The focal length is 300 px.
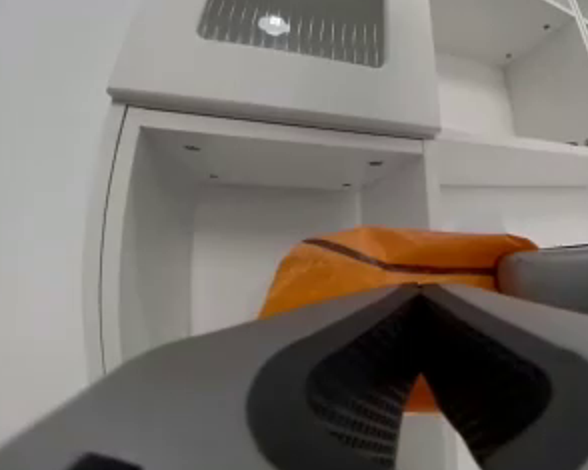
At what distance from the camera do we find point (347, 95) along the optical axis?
241mm

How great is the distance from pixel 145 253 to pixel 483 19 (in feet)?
2.005

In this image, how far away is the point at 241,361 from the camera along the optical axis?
71 millimetres

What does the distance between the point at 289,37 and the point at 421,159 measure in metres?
0.171

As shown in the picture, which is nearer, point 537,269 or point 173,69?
point 537,269

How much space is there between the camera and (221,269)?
18.46 inches

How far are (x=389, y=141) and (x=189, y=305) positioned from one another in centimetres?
35.5

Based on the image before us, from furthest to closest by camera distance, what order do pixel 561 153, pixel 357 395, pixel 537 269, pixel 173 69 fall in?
pixel 561 153
pixel 173 69
pixel 537 269
pixel 357 395

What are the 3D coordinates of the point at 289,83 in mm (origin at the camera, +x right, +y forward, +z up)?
(-10, 236, 125)

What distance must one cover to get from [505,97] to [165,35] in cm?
63.1

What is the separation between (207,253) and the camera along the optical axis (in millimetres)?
468

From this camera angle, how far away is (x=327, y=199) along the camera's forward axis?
0.477 meters

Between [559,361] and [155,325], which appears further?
[155,325]

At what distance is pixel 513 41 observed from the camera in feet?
1.307

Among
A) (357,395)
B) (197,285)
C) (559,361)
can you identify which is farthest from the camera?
(197,285)

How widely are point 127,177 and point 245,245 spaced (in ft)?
0.806

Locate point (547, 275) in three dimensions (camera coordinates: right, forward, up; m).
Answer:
(0.116, 0.115, -0.027)

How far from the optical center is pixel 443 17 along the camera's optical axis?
38.8 cm

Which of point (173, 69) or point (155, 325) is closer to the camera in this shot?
point (173, 69)

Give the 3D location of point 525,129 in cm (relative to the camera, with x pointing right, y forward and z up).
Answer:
(46.1, 46.2, 19.5)

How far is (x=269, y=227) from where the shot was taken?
47.2cm

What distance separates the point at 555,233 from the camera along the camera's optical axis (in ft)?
1.636

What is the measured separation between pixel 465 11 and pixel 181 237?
574 millimetres
